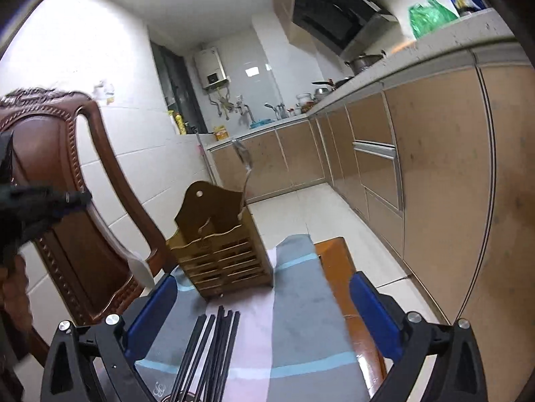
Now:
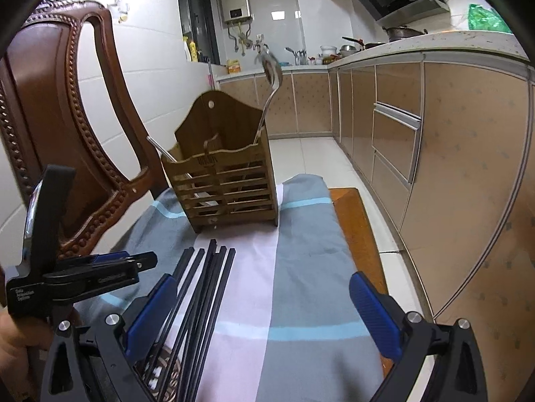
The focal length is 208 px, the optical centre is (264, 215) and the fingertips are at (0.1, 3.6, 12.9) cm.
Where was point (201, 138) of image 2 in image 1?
[196, 224]
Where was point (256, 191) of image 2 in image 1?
[248, 262]
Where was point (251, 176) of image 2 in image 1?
[242, 251]
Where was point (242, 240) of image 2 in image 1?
[244, 303]
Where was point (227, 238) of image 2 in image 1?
[231, 303]
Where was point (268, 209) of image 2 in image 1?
[261, 274]
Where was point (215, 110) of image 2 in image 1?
[203, 198]
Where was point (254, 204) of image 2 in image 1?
[249, 272]
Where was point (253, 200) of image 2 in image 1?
[248, 269]
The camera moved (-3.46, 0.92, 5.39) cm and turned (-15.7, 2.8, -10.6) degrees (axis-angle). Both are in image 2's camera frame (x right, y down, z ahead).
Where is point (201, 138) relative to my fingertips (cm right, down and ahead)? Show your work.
Match in image 1: (196, 224)
Lens distortion: too large to triangulate
Depth by eye ≈ 29.2 cm
Right of the camera ≈ -9.7 cm
Down from the camera ≈ -11.8 cm
Offset = (right, down, depth) - fingertips = (-9.7, -11.8, 29.2) - (0.1, 3.6, 12.9) = (-9.8, -15.4, 16.3) cm
Between the fingers? no
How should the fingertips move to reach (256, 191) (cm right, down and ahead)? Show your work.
Match in image 1: (248, 262)
Lens distortion: small
Without the rotation = (248, 262) rotated by (15.7, -2.8, 10.6) degrees = (235, 200)
Shift in x = 235 - 256 = -21 px
Pixels from centre = 235 - 264 = -29 px
Depth = (focal length · move right - pixels from centre · move ahead) / shift = (208 · (-3.46) - (-29) · 5.39) / (-21) = (-719.68 - (-156.31)) / (-21) = -563.37 / (-21) = 26.8 cm
Right of the camera = (x - centre x) · depth / focal length = (256 - 264) · 26.8 / 208 = -1.0 cm
Down from the camera = (y - centre y) · depth / focal length = (191 - 215) · 26.8 / 208 = -3.1 cm
Offset = (right, down, depth) - fingertips = (-1.0, -3.1, 26.8) - (0.1, 3.6, 12.9) = (-1.1, -6.7, 13.9) cm
Between the fingers? no
